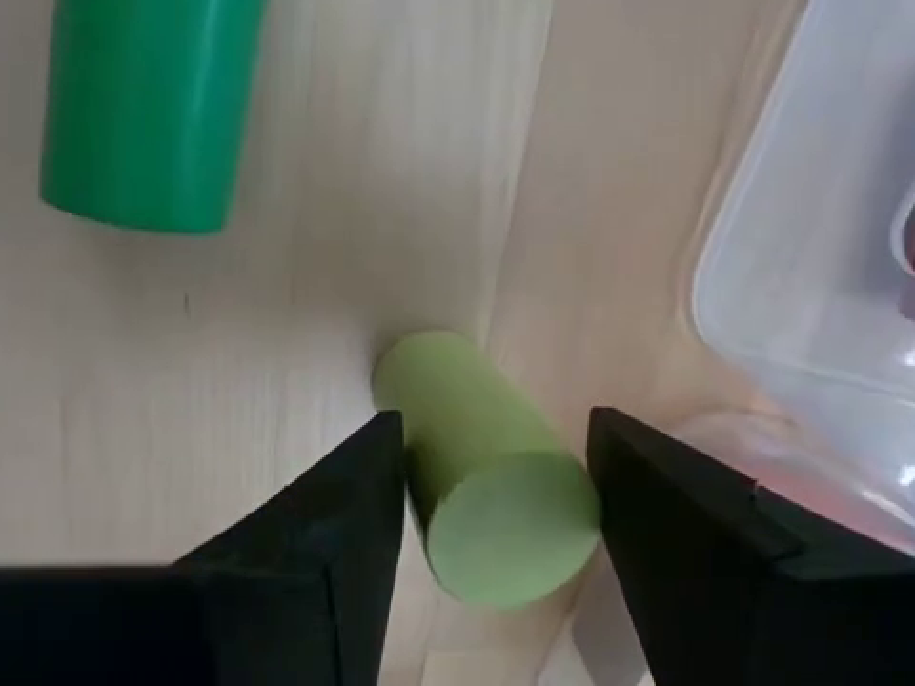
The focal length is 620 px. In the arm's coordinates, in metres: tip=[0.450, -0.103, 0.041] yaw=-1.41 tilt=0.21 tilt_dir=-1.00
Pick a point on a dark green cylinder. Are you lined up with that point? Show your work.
Dark green cylinder: at (149, 105)
Spot straight below the gripper: (495, 451)
Gap right in the picture ≈ -0.053 m
Gap up in the picture ≈ 0.057 m
Picture right, in the arm's axes = (cos(yaw), sin(yaw)) = (cos(-1.41), sin(-1.41)) = (0.160, -0.987)
Picture up, in the arm's axes = (-sin(yaw), cos(yaw)) = (0.987, 0.160)
Move = gap right × picture right + gap up × picture up = -0.053 × (0.160, -0.987) + 0.057 × (0.987, 0.160) = (0.048, 0.061) m
New position = tip + move = (0.450, -0.103) + (0.048, 0.061) = (0.498, -0.042) m
Distance to move = √(0.048² + 0.061²) = 0.078 m
Lined up (within 0.02 m)? 0.078 ≥ 0.02, so no
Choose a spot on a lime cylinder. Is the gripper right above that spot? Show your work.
Lime cylinder: at (485, 467)
Spot straight below the gripper: (495, 451)
Gap right in the picture ≈ -0.006 m
Gap up in the picture ≈ 0.006 m, after correcting for the viewing angle (in raw pixels, the point is below the landing spot)
Picture right, in the arm's axes = (cos(yaw), sin(yaw)) = (cos(-1.41), sin(-1.41)) = (0.160, -0.987)
Picture up, in the arm's axes = (-sin(yaw), cos(yaw)) = (0.987, 0.160)
Move = gap right × picture right + gap up × picture up = -0.006 × (0.160, -0.987) + 0.006 × (0.987, 0.160) = (0.005, 0.007) m
New position = tip + move = (0.450, -0.103) + (0.005, 0.007) = (0.455, -0.096) m
Distance to move = √(0.005² + 0.007²) = 0.009 m
Lined up (within 0.02 m)? 0.009 < 0.02, so yes
